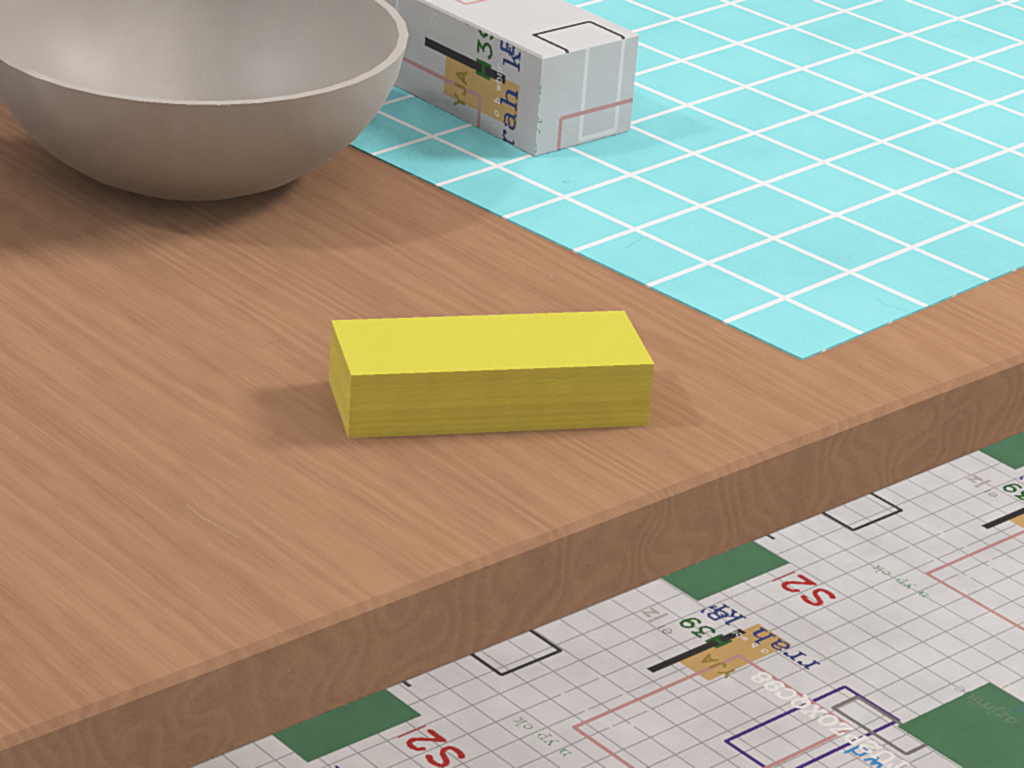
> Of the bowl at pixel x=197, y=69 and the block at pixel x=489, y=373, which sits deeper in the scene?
the bowl
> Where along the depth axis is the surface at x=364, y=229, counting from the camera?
91.2 cm
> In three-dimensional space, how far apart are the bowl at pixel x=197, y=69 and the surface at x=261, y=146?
11.4 cm
